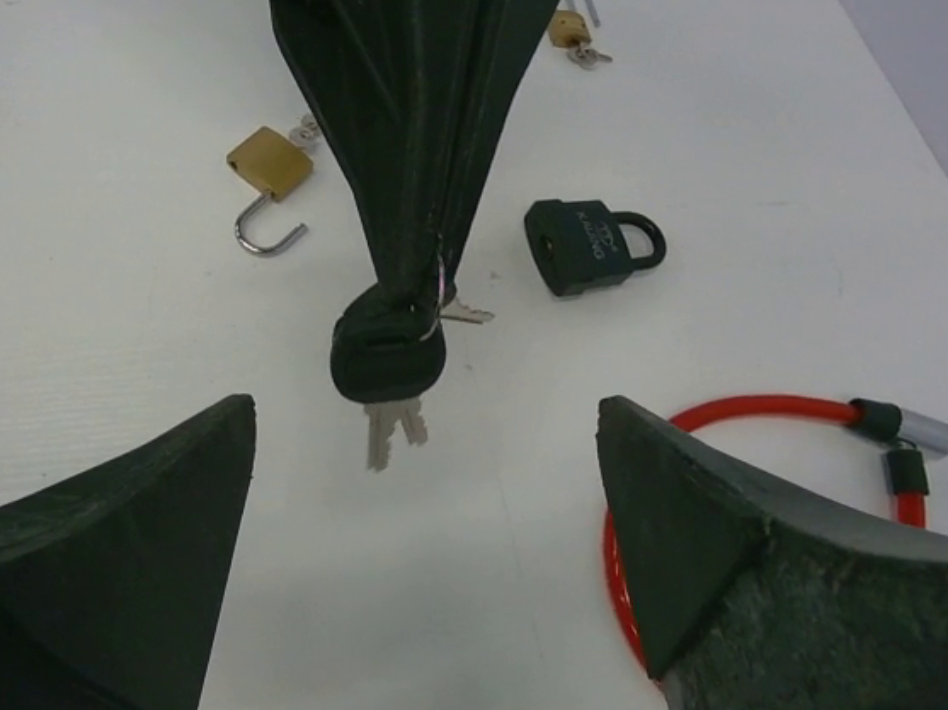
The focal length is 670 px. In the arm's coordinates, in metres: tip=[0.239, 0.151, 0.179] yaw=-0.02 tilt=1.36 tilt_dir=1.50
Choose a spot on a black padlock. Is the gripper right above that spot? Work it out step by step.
Black padlock: at (579, 246)
Where the gripper would land: (328, 545)
Error right in the image ≈ 0.125 m
Error up in the image ≈ 0.165 m
Image right, in the arm's axes = (cos(yaw), sin(yaw)) = (cos(-0.02), sin(-0.02)) = (1.000, -0.020)
Image up, in the arm's axes = (-sin(yaw), cos(yaw)) = (0.020, 1.000)
Move = error right × image right + error up × image up = 0.125 × (1.000, -0.020) + 0.165 × (0.020, 1.000) = (0.128, 0.163) m
Target = tip + move = (0.239, 0.151) + (0.128, 0.163) = (0.367, 0.314) m
Length of the move = √(0.128² + 0.163²) = 0.207 m
Lined up (within 0.02 m)? 0.207 ≥ 0.02, so no
